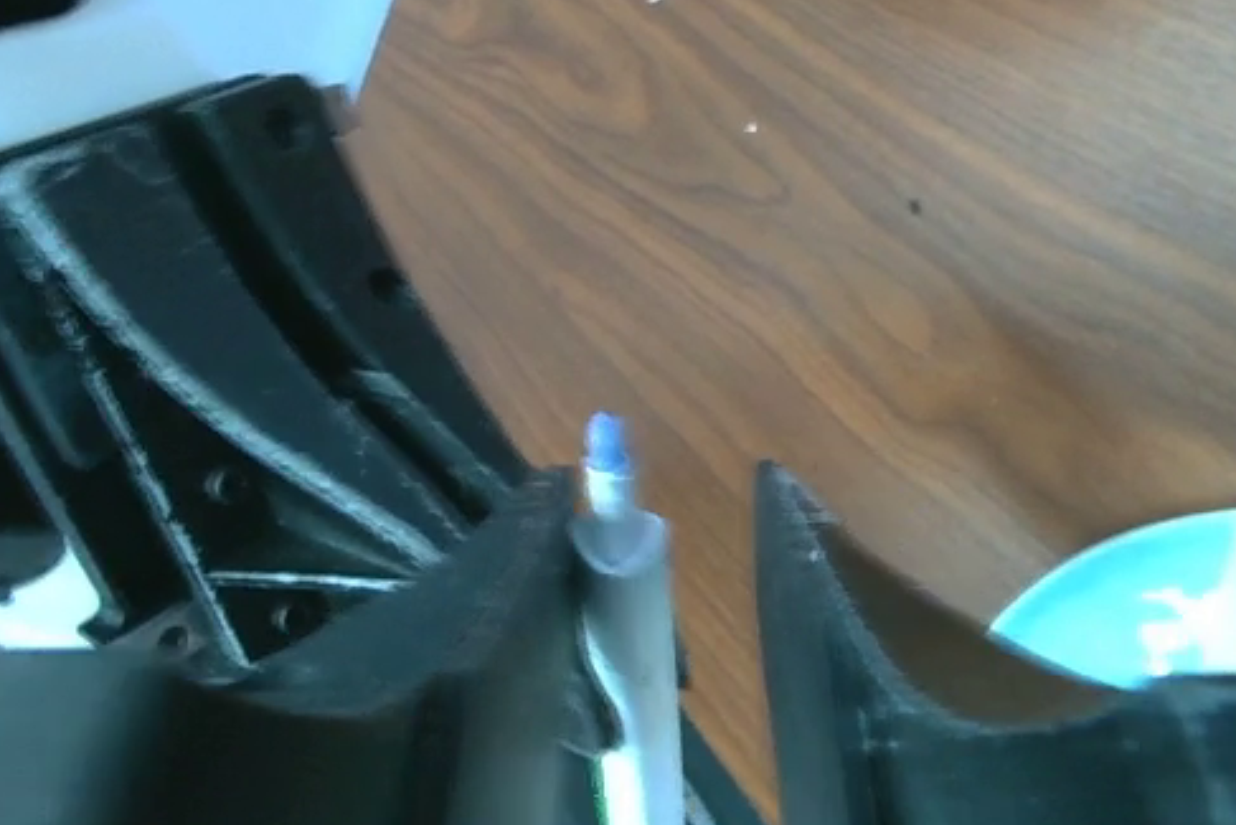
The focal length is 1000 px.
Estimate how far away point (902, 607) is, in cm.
9.3
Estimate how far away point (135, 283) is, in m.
0.149
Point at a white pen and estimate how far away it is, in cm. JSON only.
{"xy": [623, 541], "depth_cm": 13.7}
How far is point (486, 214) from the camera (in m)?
0.502
